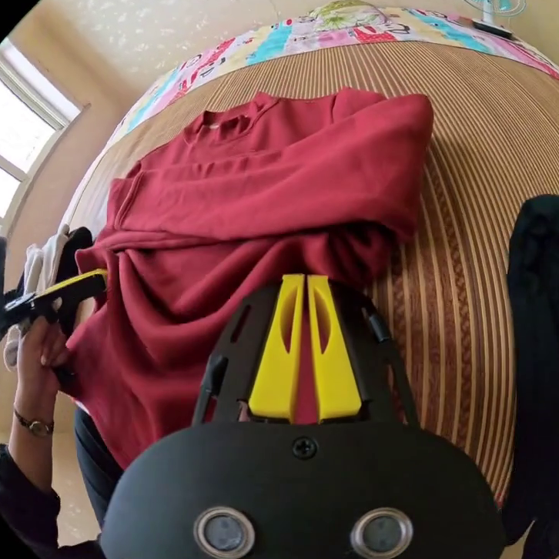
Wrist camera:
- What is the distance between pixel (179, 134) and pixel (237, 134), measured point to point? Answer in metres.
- About 0.188 metres, straight-line.
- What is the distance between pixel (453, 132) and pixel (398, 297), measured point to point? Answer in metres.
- About 0.237 metres, straight-line.
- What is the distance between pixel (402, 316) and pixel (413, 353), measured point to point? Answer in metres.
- About 0.029 metres, straight-line.
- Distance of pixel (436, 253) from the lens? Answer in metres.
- Somewhere near 0.150 metres.
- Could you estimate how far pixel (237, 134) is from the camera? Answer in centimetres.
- That's 29.9 centimetres.
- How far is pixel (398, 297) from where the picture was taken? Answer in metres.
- 0.153 metres, roughly.
